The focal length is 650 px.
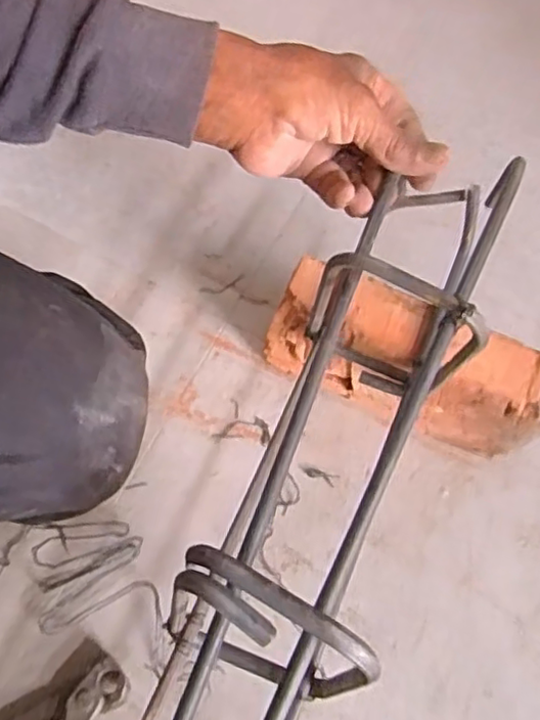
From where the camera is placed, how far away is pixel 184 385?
1.678 feet

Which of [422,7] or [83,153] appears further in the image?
[422,7]

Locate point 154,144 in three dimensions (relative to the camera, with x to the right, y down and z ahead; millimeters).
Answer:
(-113, -208, 598)

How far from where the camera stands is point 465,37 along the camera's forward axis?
71.5 centimetres

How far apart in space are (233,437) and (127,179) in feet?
0.846

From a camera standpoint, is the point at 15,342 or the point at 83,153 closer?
the point at 15,342

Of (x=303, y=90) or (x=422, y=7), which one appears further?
(x=422, y=7)

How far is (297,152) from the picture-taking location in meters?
0.370

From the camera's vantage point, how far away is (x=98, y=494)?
328 millimetres

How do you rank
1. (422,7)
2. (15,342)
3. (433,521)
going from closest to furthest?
(15,342)
(433,521)
(422,7)

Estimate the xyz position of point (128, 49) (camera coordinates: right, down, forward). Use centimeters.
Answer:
(-7.2, -15.6, 30.7)

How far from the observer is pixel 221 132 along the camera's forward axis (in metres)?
0.339

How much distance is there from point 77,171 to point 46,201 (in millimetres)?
40

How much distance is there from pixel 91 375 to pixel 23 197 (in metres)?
0.323

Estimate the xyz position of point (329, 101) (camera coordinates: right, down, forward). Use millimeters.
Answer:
(29, -134, 331)

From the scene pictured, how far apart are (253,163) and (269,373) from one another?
0.682ft

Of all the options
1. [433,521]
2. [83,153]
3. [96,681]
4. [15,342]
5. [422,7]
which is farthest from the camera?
[422,7]

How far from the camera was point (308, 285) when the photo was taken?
450 mm

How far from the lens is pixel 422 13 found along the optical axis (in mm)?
734

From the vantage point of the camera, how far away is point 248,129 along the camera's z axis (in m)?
0.334

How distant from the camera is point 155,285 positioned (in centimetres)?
54.6

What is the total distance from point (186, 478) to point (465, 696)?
0.230 meters

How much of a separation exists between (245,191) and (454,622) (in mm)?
385
